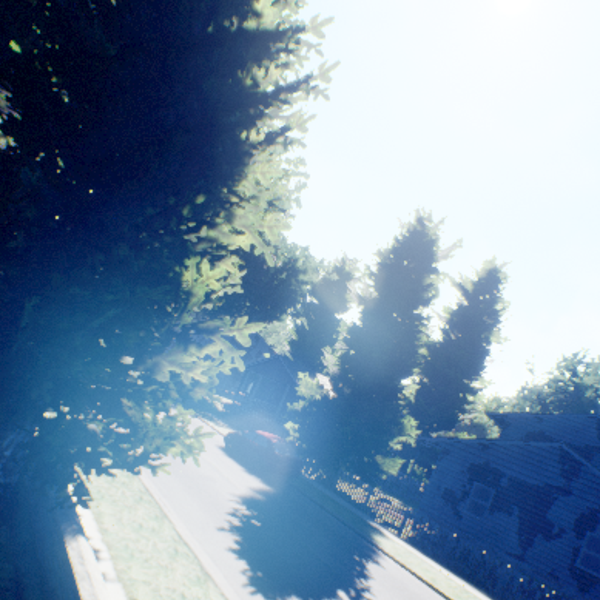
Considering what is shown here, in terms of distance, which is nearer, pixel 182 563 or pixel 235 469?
pixel 182 563

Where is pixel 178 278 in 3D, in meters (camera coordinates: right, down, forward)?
(-1.85, -0.28, 7.65)

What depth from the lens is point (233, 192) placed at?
912cm

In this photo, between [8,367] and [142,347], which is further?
[142,347]

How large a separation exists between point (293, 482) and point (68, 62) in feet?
61.8

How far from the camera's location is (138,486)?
489 inches

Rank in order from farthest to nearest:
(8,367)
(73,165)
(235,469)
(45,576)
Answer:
(235,469) → (73,165) → (8,367) → (45,576)

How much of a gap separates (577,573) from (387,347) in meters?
13.0

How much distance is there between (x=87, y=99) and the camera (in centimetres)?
850

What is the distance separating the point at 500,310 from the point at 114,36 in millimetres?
48671

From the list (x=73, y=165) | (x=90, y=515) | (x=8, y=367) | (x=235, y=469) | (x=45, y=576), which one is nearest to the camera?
(x=45, y=576)

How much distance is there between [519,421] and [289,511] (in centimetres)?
2157

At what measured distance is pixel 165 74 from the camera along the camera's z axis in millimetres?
8120

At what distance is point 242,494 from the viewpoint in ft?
54.4

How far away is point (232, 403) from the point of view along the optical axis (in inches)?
2313

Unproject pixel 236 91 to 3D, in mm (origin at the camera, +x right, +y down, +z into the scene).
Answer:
(-1010, -3285, 8436)

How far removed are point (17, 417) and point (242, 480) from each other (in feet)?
42.6

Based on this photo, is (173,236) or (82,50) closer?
(82,50)

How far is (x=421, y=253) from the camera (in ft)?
87.6

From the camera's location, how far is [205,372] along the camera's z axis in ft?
35.4

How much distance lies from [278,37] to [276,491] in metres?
16.1

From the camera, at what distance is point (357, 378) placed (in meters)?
26.5

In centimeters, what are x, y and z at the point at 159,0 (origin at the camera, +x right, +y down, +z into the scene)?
(-221, -464, 844)
